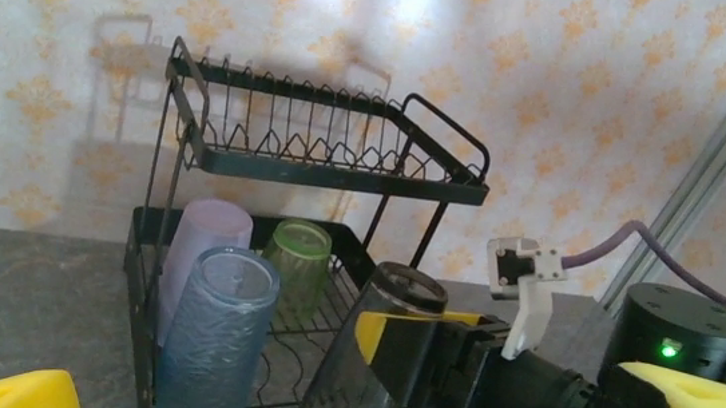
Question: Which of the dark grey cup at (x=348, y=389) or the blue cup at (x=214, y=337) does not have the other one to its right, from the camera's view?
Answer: The dark grey cup

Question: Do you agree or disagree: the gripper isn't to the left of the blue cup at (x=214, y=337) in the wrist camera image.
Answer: Agree

